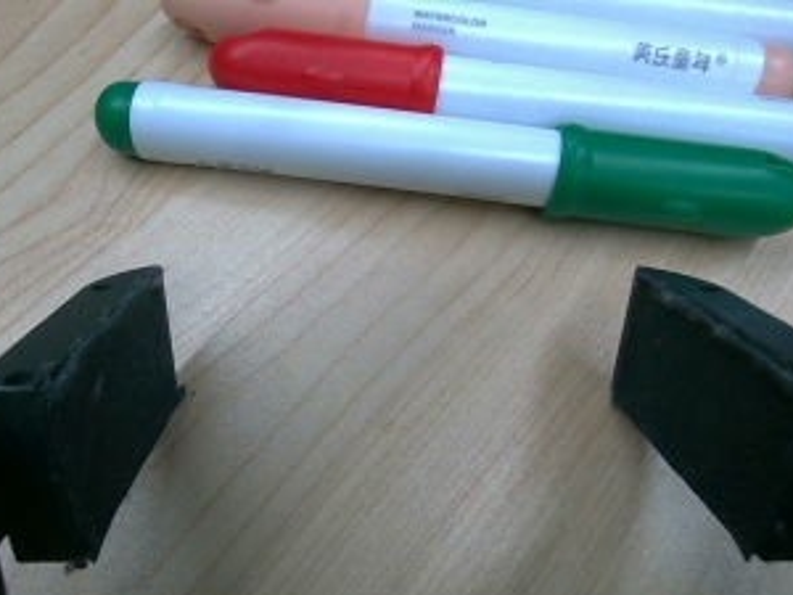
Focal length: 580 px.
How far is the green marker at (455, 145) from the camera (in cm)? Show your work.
True size ≈ 1.3 cm
Edges: (450, 194), (458, 120)
Size in the image = √((458 - 450)² + (194 - 120)²) = 74 px
Distance = focal length × true size / size in the image = 580 × 1.3 / 74 = 10.2 cm
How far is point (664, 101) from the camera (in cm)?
11.0
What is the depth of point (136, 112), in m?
0.109
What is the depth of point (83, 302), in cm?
7.2
